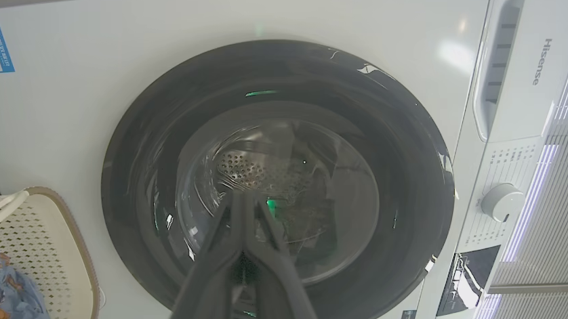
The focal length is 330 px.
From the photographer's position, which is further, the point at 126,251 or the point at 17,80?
the point at 126,251

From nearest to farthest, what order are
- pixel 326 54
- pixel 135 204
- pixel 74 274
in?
1. pixel 326 54
2. pixel 135 204
3. pixel 74 274

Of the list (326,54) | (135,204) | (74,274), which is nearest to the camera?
(326,54)

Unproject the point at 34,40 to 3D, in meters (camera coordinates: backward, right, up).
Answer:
(-0.379, -0.306, 0.148)

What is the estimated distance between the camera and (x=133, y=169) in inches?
16.82

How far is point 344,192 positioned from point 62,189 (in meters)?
0.431

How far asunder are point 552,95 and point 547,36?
8.0cm

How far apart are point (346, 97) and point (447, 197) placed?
18.8 centimetres

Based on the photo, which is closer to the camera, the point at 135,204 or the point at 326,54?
the point at 326,54

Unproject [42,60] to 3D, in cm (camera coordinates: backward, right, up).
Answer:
(-39.0, -30.5, 12.6)

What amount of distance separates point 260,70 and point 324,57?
2.84 inches

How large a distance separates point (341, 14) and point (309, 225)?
32.0cm

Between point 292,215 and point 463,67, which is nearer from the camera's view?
point 463,67

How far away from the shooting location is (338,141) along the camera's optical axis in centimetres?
46.0

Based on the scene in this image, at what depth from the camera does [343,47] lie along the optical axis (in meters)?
0.394

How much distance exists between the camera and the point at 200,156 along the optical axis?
0.469m

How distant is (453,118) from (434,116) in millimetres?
26

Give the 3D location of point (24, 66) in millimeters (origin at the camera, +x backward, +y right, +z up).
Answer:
(-393, -333, 120)

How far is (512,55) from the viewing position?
412 mm

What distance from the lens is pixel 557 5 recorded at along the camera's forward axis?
0.388 meters

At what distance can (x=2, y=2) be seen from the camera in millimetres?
513

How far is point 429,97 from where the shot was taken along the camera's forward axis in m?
0.426

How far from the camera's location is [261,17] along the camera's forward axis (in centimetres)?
37.6
